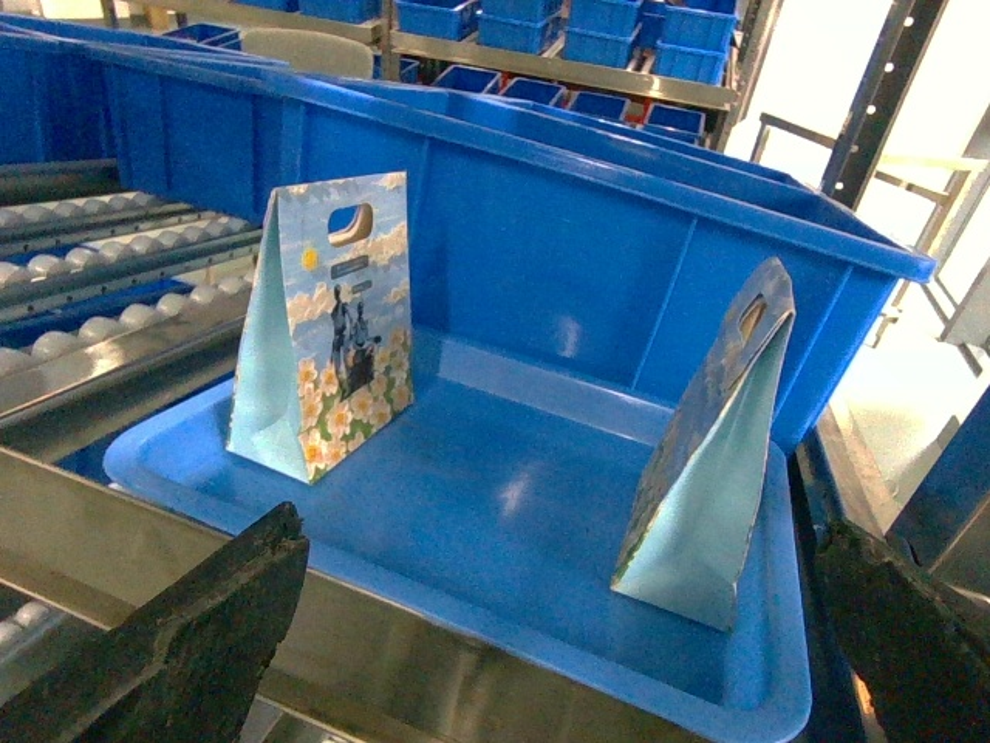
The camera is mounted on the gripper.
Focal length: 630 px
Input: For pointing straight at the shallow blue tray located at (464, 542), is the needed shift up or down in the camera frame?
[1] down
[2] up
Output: [1]
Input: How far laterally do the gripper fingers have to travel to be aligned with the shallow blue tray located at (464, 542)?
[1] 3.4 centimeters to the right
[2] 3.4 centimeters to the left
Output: [2]
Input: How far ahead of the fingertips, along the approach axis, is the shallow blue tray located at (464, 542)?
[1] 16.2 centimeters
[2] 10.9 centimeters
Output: [1]
